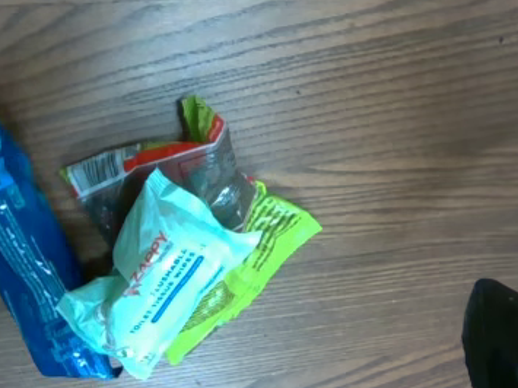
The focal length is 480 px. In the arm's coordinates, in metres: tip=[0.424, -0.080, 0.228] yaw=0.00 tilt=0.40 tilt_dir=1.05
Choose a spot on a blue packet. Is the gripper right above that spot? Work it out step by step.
Blue packet: pixel (32, 260)
Spot straight below the gripper: (138, 157)
Gap right in the image: about -0.064 m
Gap up in the image: about -0.062 m
Image right, in the arm's axes = (cos(yaw), sin(yaw)) = (cos(0.00), sin(0.00)) = (1.000, 0.000)
Image up, in the arm's axes = (-sin(yaw), cos(yaw)) = (0.000, 1.000)
Move = gap right * image right + gap up * image up = -0.064 * (1.000, 0.000) + (-0.062) * (0.000, 1.000) = (-0.064, -0.062) m
New position = tip + move = (0.424, -0.080) + (-0.064, -0.062) = (0.360, -0.142) m
Length of the move = sqrt((-0.064)^2 + (-0.062)^2) = 0.089 m
Lined up (within 0.02 m)? 0.089 >= 0.02, so no
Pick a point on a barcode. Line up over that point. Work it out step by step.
Barcode: pixel (97, 171)
Spot straight below the gripper: (138, 157)
Gap right in the image: about -0.025 m
Gap up in the image: about -0.011 m
Image right, in the arm's axes = (cos(yaw), sin(yaw)) = (cos(0.00), sin(0.00)) = (1.000, 0.000)
Image up, in the arm's axes = (-sin(yaw), cos(yaw)) = (0.000, 1.000)
Move = gap right * image right + gap up * image up = -0.025 * (1.000, 0.000) + (-0.011) * (0.000, 1.000) = (-0.025, -0.011) m
New position = tip + move = (0.424, -0.080) + (-0.025, -0.011) = (0.399, -0.091) m
Length of the move = sqrt((-0.025)^2 + (-0.011)^2) = 0.027 m
Lined up to begin with (within 0.02 m)? 0.027 >= 0.02, so no
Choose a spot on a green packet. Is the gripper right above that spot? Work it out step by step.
Green packet: pixel (279, 218)
Spot straight below the gripper: (138, 157)
Gap right in the image: about 0.102 m
Gap up in the image: about -0.051 m
Image right, in the arm's axes = (cos(yaw), sin(yaw)) = (cos(0.00), sin(0.00)) = (1.000, 0.000)
Image up, in the arm's axes = (-sin(yaw), cos(yaw)) = (0.000, 1.000)
Move = gap right * image right + gap up * image up = 0.102 * (1.000, 0.000) + (-0.051) * (0.000, 1.000) = (0.102, -0.051) m
New position = tip + move = (0.424, -0.080) + (0.102, -0.051) = (0.526, -0.131) m
Length of the move = sqrt(0.102^2 + (-0.051)^2) = 0.114 m
Lined up (within 0.02 m)? 0.114 >= 0.02, so no
